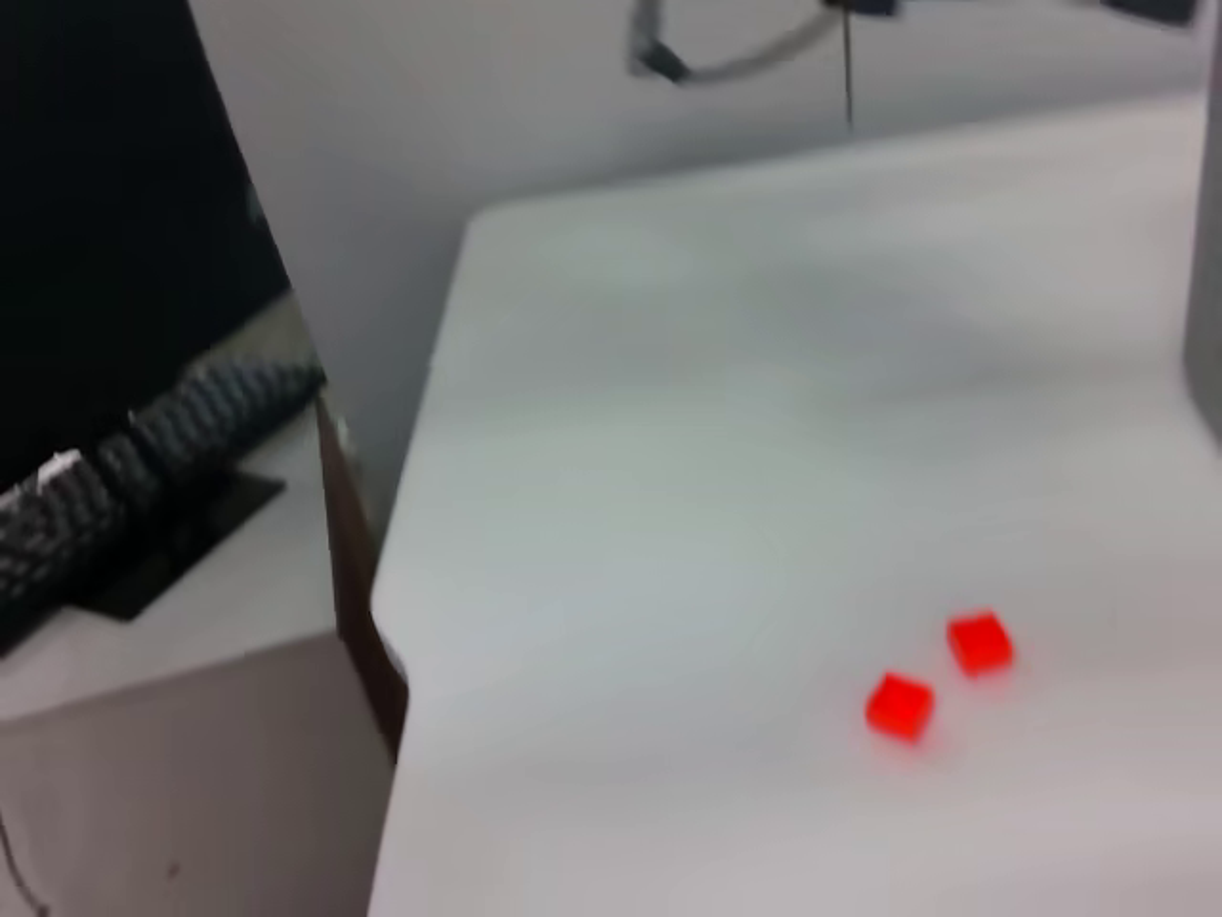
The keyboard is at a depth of 95.4 cm.
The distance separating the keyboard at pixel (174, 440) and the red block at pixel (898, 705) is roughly 75.3 cm.
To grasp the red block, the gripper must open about 1.8 cm.
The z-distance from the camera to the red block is 35.9 cm.
